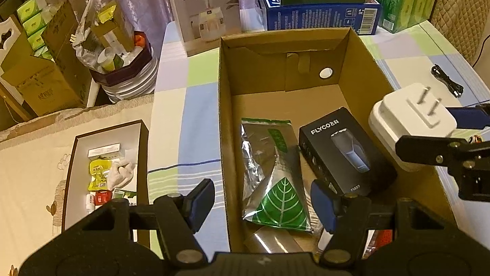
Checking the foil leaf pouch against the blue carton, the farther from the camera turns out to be the blue carton.
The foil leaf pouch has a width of 8 centimetres.
